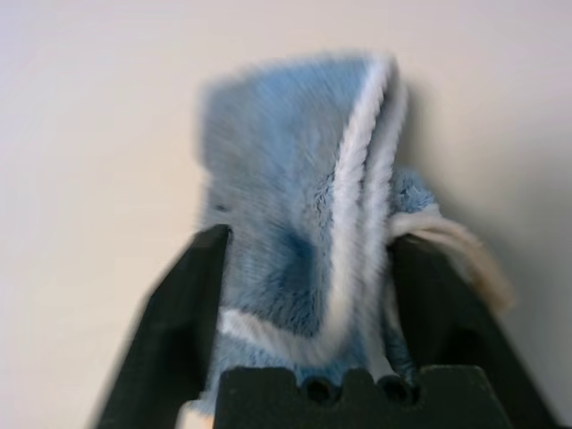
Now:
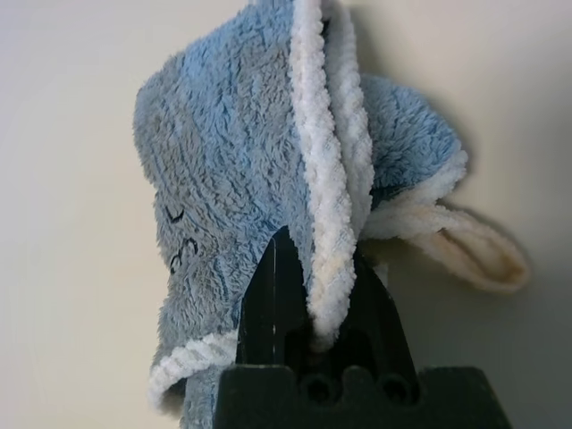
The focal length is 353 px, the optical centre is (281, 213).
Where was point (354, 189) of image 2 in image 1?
moved
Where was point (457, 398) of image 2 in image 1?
on the gripper
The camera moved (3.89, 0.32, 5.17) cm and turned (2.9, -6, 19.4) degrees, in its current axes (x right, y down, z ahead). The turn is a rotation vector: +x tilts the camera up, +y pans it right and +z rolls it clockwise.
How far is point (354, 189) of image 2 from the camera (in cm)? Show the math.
In image 1: it moved, so can't triangulate
Depth by eye ≈ 9.4 cm
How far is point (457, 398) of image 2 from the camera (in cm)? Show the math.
In image 1: it moves with the camera, so can't triangulate
Depth by eye ≈ 5.8 cm
